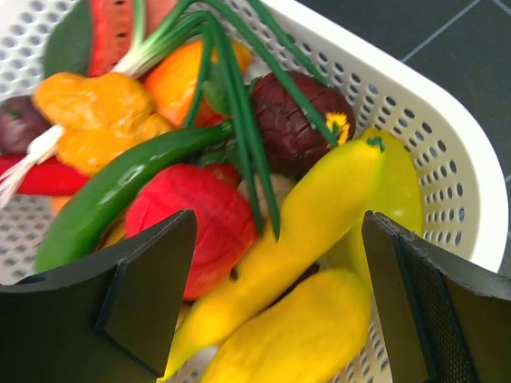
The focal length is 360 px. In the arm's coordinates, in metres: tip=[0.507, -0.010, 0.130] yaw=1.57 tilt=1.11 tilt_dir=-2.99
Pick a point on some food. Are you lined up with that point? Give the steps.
Food: at (284, 353)
Going straight down, the gripper lands at: (290, 227)
Offset right in the image ≈ -0.006 m
Offset up in the image ≈ -0.058 m
Image right, in the arm's axes = (cos(yaw), sin(yaw)) = (cos(1.57), sin(1.57)) = (0.001, 1.000)
Image up, in the arm's axes = (-sin(yaw), cos(yaw)) = (-1.000, 0.001)
Move = offset right × image right + offset up × image up = -0.006 × (0.001, 1.000) + (-0.058) × (-1.000, 0.001) = (0.058, -0.006) m
Goal = tip + move = (0.507, -0.010) + (0.058, -0.006) = (0.565, -0.016) m
Distance to move = √(0.058² + (-0.006)²) = 0.058 m
Lined up (within 0.02 m)? 0.058 ≥ 0.02, so no
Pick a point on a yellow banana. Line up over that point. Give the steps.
Yellow banana: at (306, 217)
Going straight down, the gripper lands at: (290, 227)
Offset right in the image ≈ 0.009 m
Offset up in the image ≈ 0.004 m
Image right, in the arm's axes = (cos(yaw), sin(yaw)) = (cos(1.57), sin(1.57)) = (0.001, 1.000)
Image up, in the arm's axes = (-sin(yaw), cos(yaw)) = (-1.000, 0.001)
Move = offset right × image right + offset up × image up = 0.009 × (0.001, 1.000) + 0.004 × (-1.000, 0.001) = (-0.004, 0.009) m
Goal = tip + move = (0.507, -0.010) + (-0.004, 0.009) = (0.503, -0.001) m
Distance to move = √((-0.004)² + 0.009²) = 0.010 m
Lined up to begin with (within 0.02 m)? 0.010 < 0.02, so yes
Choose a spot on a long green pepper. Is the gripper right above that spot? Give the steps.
Long green pepper: at (111, 201)
Going straight down, the gripper lands at: (290, 227)
Offset right in the image ≈ -0.103 m
Offset up in the image ≈ 0.016 m
Image right, in the arm's axes = (cos(yaw), sin(yaw)) = (cos(1.57), sin(1.57)) = (0.001, 1.000)
Image up, in the arm's axes = (-sin(yaw), cos(yaw)) = (-1.000, 0.001)
Move = offset right × image right + offset up × image up = -0.103 × (0.001, 1.000) + 0.016 × (-1.000, 0.001) = (-0.016, -0.103) m
Goal = tip + move = (0.507, -0.010) + (-0.016, -0.103) = (0.491, -0.113) m
Distance to move = √((-0.016)² + (-0.103)²) = 0.104 m
Lined up (within 0.02 m)? 0.104 ≥ 0.02, so no
